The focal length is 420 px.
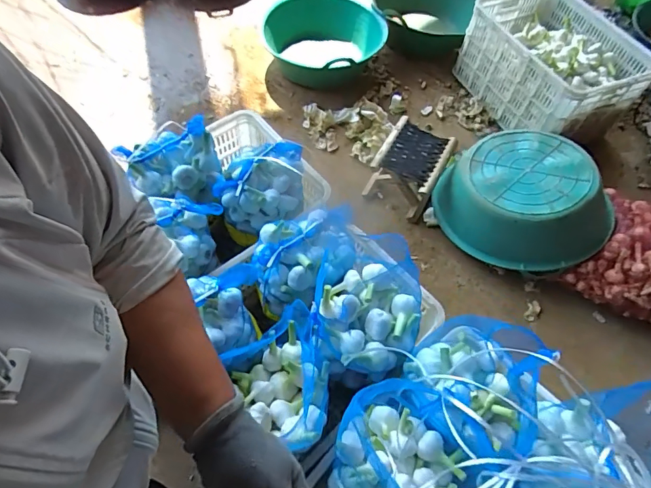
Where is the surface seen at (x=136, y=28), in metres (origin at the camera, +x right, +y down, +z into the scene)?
(-0.845, -0.964, 1.819)

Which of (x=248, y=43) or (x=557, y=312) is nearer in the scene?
(x=557, y=312)

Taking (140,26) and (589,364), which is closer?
(589,364)

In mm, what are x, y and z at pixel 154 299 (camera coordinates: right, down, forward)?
(-149, 48, 362)

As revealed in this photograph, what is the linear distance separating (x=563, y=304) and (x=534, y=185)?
401 millimetres

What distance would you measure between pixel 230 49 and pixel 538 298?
59.93 inches

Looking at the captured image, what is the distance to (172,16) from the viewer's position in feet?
6.111

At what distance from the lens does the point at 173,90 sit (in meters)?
1.690

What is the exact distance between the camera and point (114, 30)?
179.5 centimetres

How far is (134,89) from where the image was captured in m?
1.690

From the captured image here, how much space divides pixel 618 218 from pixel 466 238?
1.497 ft

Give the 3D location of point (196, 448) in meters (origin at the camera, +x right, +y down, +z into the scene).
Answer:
(-0.108, 0.170, 0.352)

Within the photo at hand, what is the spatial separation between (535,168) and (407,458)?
957 millimetres

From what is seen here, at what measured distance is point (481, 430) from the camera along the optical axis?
29.81 inches

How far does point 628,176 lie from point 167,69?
184.0 centimetres

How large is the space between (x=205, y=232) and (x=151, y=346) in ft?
2.105

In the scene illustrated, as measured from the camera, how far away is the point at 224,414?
353 mm

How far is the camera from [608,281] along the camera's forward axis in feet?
4.219

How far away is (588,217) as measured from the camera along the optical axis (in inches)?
48.45

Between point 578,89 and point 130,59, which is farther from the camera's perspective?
point 130,59

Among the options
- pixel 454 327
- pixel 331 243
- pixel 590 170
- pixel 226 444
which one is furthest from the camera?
pixel 590 170

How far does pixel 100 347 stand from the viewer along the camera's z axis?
0.861 ft

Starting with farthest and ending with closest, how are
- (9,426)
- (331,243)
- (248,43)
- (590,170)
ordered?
1. (248,43)
2. (590,170)
3. (331,243)
4. (9,426)
